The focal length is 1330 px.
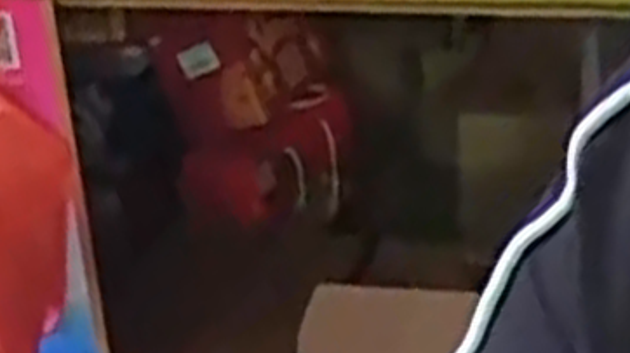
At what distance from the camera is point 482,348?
0.28 meters

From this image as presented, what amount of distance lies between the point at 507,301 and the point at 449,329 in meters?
1.37

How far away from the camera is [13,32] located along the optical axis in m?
1.43

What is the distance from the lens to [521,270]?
264mm

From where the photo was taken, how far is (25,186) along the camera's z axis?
1451 millimetres

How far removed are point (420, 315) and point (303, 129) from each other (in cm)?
77.6

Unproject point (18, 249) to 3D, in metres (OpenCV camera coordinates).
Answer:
(-0.323, 0.080, 1.438)

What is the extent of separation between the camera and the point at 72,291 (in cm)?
153.2

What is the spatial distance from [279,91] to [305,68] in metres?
0.12

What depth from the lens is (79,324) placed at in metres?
1.59

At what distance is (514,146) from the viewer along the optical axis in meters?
2.27

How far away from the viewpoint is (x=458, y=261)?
6.633 ft

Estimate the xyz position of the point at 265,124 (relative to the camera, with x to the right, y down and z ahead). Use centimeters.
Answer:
(-8.4, -8.9, 225.7)

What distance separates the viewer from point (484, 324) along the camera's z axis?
27.5cm

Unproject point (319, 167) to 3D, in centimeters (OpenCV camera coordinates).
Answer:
(0.8, -1.5, 232.5)
